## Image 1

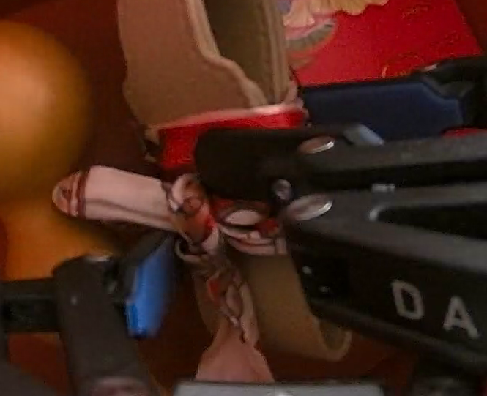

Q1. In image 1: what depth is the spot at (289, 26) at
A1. 173 millimetres

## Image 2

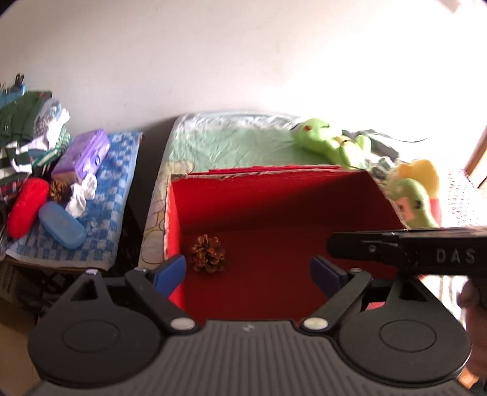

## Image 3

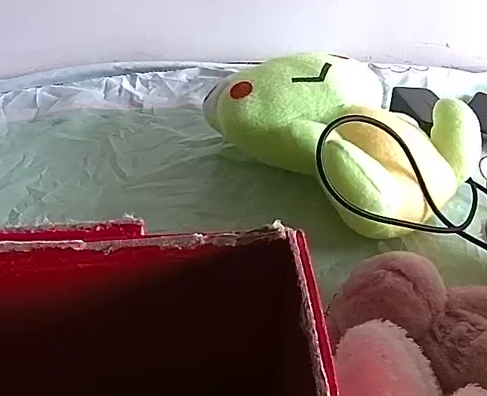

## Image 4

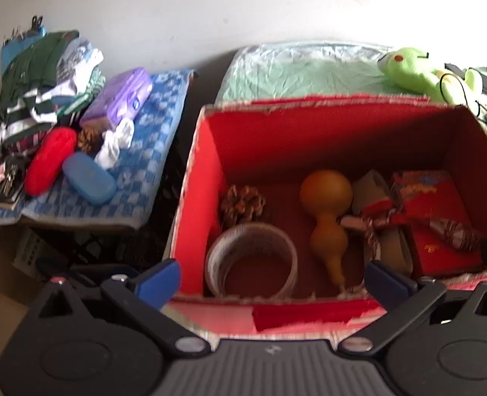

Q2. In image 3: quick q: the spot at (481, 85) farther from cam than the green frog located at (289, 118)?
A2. Yes

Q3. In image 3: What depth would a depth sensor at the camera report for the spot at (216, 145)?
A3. 478 millimetres

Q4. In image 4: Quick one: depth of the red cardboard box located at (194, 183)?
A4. 247 millimetres

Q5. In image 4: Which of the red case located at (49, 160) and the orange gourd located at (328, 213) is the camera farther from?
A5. The red case

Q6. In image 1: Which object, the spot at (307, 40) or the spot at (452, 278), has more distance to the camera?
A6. The spot at (307, 40)

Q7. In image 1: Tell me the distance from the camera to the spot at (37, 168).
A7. 145 millimetres

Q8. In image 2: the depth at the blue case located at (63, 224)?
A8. 326 millimetres

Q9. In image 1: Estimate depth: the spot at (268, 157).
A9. 124 millimetres

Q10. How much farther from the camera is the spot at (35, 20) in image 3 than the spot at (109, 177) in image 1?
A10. 415 millimetres

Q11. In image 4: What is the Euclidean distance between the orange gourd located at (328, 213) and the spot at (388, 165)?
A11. 111 millimetres

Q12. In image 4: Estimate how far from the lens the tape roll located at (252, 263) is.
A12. 316 millimetres

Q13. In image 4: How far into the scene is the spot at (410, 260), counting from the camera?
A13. 246 millimetres

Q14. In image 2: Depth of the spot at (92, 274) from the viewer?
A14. 80 millimetres

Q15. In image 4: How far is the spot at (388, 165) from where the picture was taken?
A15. 325 millimetres

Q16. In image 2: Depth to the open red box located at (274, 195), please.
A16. 334 millimetres

